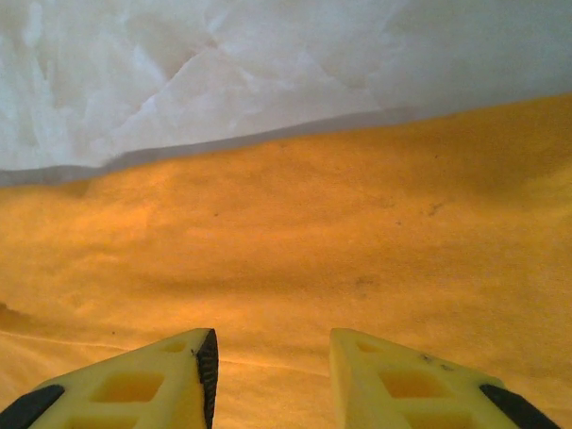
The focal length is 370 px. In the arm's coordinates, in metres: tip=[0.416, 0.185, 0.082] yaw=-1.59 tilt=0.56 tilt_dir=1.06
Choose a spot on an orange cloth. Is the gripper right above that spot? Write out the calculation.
Orange cloth: at (419, 235)
Where the gripper would land: (350, 265)
Error right in the picture ≈ 0.025 m
Error up in the picture ≈ 0.015 m
Picture right, in the arm's axes = (cos(yaw), sin(yaw)) = (cos(-1.59), sin(-1.59)) = (-0.019, -1.000)
Picture up, in the arm's axes = (-sin(yaw), cos(yaw)) = (1.000, -0.019)
Move = error right × picture right + error up × picture up = 0.025 × (-0.019, -1.000) + 0.015 × (1.000, -0.019) = (0.015, -0.025) m
Target = tip + move = (0.416, 0.185) + (0.015, -0.025) = (0.431, 0.160) m
Length of the move = √(0.015² + (-0.025)²) = 0.029 m
Lined up (within 0.02 m)? 0.029 ≥ 0.02, so no
